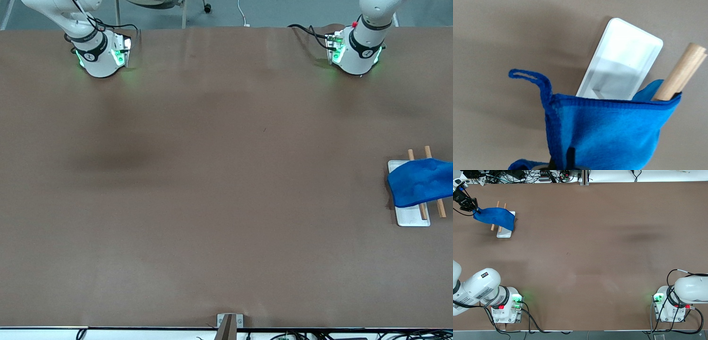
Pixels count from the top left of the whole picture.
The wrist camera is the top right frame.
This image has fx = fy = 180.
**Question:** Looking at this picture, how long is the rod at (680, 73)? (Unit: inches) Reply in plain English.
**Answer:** The real-world length of the rod at (680, 73) comes to approximately 2.4 inches.

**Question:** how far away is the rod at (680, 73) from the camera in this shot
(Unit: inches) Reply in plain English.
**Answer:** The image puts the rod at (680, 73) at a depth of 7.2 inches.

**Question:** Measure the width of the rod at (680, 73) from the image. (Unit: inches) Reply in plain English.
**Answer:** The rod at (680, 73) is roughly 0.8 inches across.

